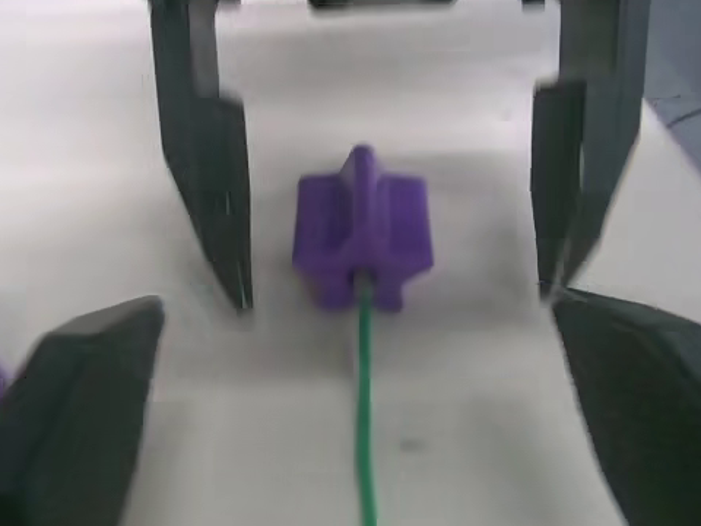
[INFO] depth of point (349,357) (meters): 0.139
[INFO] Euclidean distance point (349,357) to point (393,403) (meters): 0.016
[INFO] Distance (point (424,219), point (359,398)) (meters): 0.044
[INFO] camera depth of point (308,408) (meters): 0.129
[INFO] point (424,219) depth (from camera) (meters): 0.139
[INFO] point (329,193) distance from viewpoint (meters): 0.143
